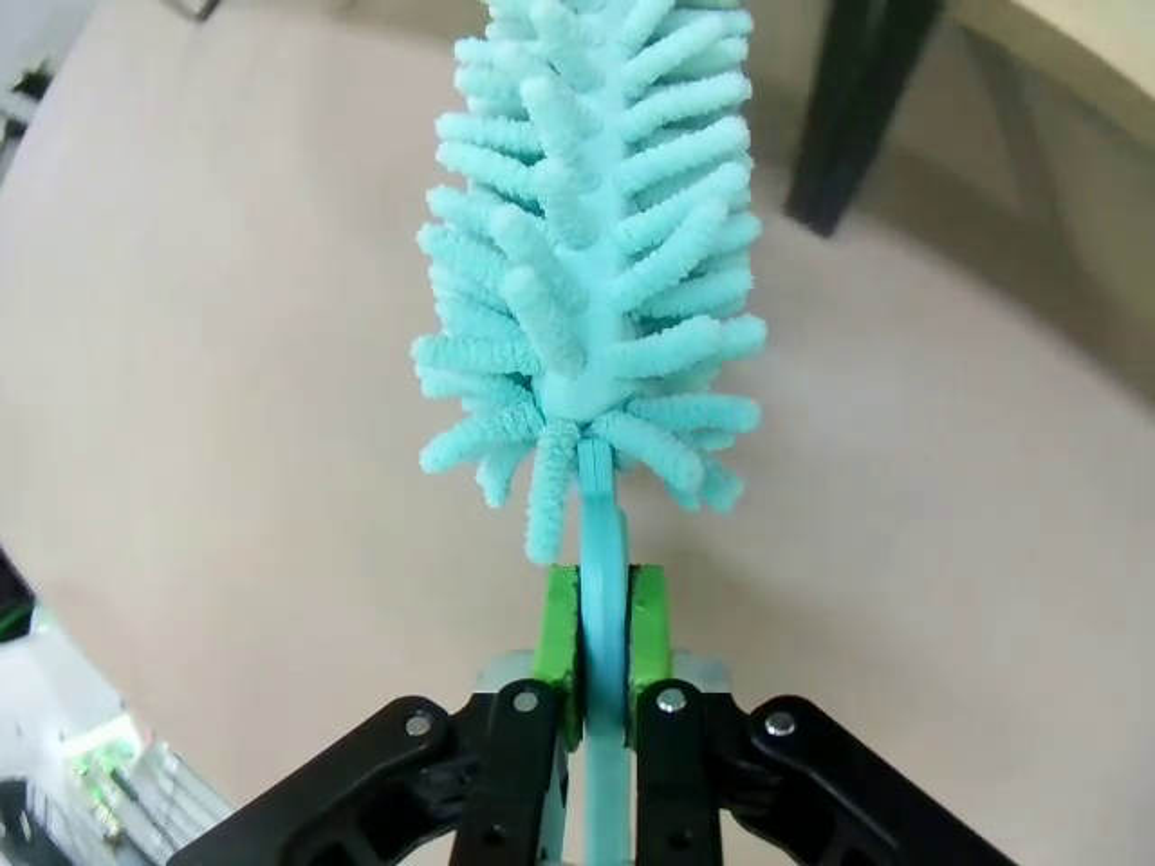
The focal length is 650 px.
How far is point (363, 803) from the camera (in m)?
0.081
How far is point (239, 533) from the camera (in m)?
0.297
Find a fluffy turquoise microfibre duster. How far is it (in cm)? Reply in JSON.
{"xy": [591, 278], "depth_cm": 11.2}
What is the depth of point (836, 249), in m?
0.241
